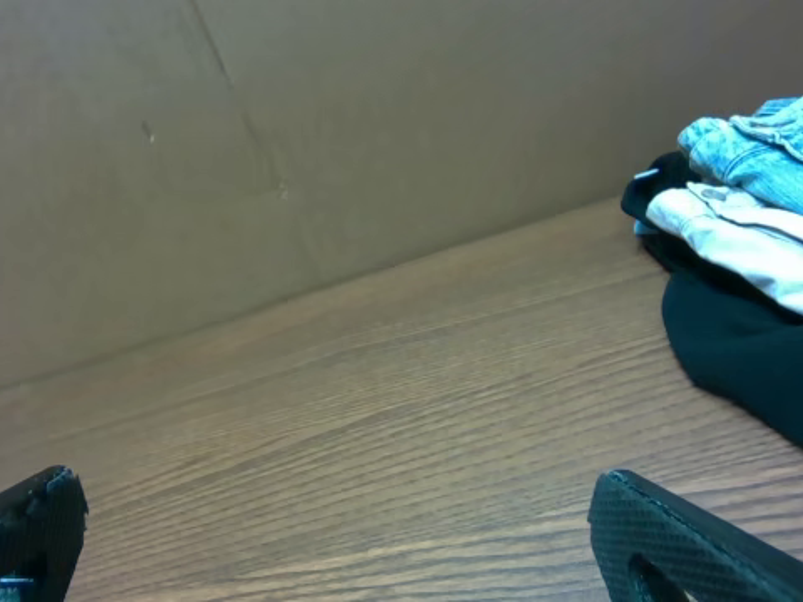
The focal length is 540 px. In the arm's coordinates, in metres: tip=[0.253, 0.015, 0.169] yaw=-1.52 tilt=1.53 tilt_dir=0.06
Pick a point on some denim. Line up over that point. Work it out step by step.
Denim: at (793, 153)
Going straight down, the gripper lands: below the picture
Offset right in the picture ≈ 0.283 m
Offset up in the picture ≈ 0.295 m
Picture right, in the arm's axes = (cos(yaw), sin(yaw)) = (cos(-1.52), sin(-1.52)) = (0.051, -0.999)
Picture up, in the arm's axes = (-sin(yaw), cos(yaw)) = (0.999, 0.051)
Move = offset right × picture right + offset up × picture up = 0.283 × (0.051, -0.999) + 0.295 × (0.999, 0.051) = (0.309, -0.268) m
Target = tip + move = (0.253, 0.015) + (0.309, -0.268) = (0.562, -0.253) m
Distance to move = √(0.309² + (-0.268)²) = 0.409 m
Already lined up (within 0.02 m)? 0.409 ≥ 0.02, so no
